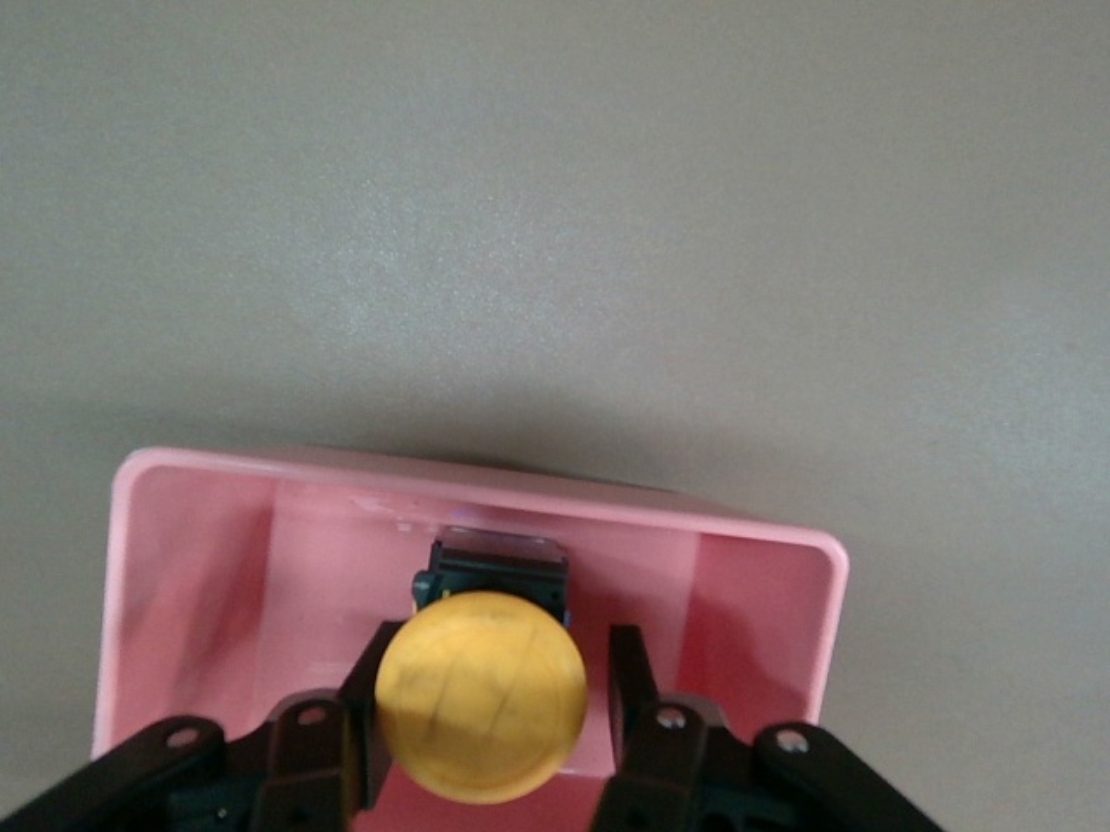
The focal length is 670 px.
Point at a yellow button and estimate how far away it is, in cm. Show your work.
Pixel: (479, 694)
Edges: (381, 669), (581, 726)
Size in the image = √((581 − 381)² + (726 − 669)²) = 208 px
Physical size ≈ 3.9 cm
Distance from the camera = focal length × physical size / size in the image = 670 × 3.9 / 208 = 12.6 cm
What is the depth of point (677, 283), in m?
0.201
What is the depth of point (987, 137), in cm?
20.7
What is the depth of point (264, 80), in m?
0.185
